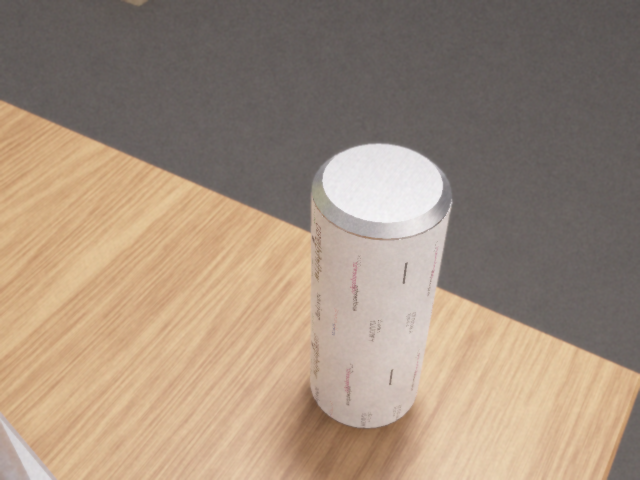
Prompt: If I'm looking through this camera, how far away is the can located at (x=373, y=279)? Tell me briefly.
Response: Relative to the camera, the can located at (x=373, y=279) sits at a depth of 0.29 m.

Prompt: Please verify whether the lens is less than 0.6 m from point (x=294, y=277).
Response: Yes

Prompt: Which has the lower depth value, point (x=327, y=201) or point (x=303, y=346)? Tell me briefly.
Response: Comparing point (x=327, y=201) with point (x=303, y=346), the nearer to the camera is point (x=327, y=201).

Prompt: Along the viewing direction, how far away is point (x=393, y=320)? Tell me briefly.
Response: The range from the camera to point (x=393, y=320) is 0.31 m.

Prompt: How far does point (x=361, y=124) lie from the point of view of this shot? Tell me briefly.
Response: In camera coordinates, point (x=361, y=124) has a depth of 1.71 m.

